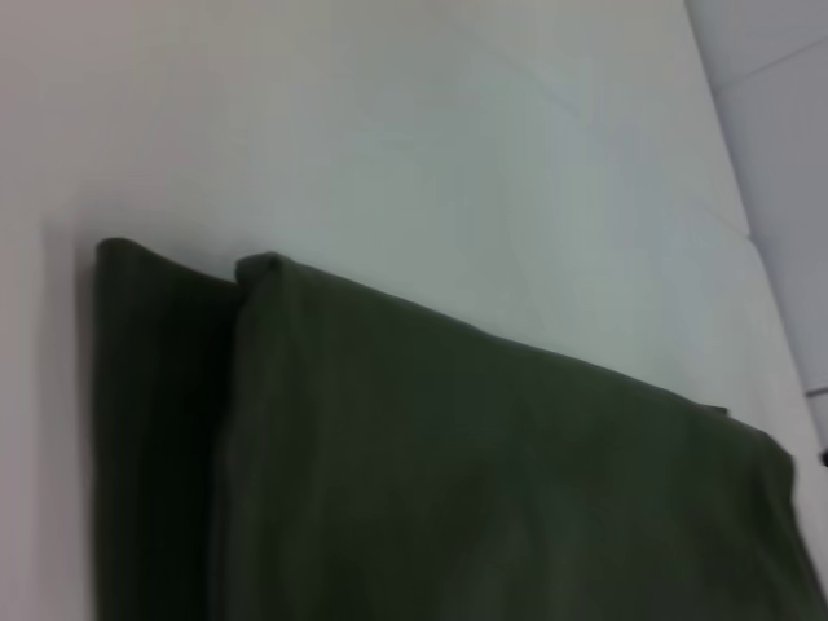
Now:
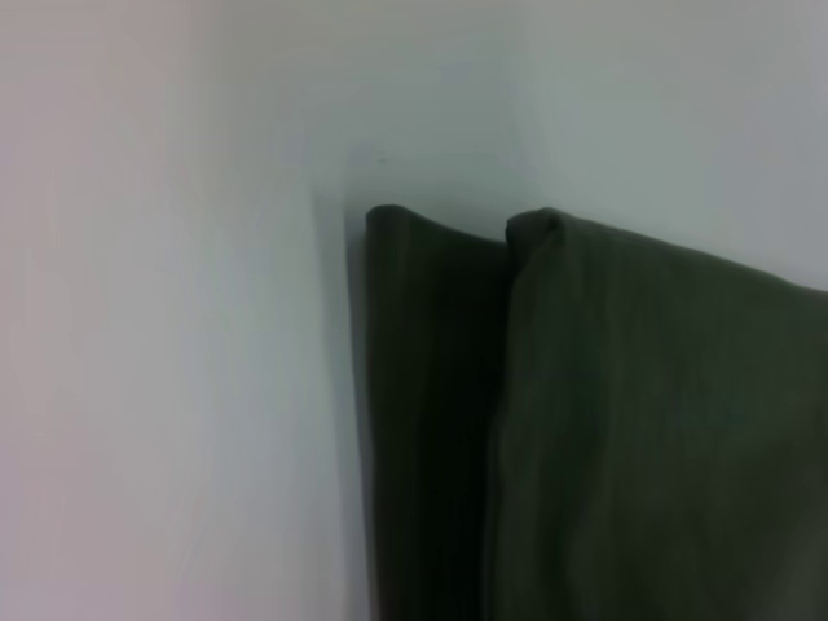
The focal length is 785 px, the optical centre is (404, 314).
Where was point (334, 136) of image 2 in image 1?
[71, 174]
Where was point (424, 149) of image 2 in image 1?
[164, 195]
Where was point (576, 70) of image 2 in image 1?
[312, 141]
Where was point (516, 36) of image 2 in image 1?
[257, 106]
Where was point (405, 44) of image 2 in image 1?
[149, 100]
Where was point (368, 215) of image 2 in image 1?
[97, 246]
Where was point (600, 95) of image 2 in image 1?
[333, 165]
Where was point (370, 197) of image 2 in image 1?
[100, 231]
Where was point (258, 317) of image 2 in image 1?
out of view
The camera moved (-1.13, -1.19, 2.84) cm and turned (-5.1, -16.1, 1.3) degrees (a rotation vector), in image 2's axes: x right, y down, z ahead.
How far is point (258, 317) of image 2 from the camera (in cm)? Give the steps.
Match in image 1: out of view, so can't triangulate
Estimated depth ≈ 19.0 cm
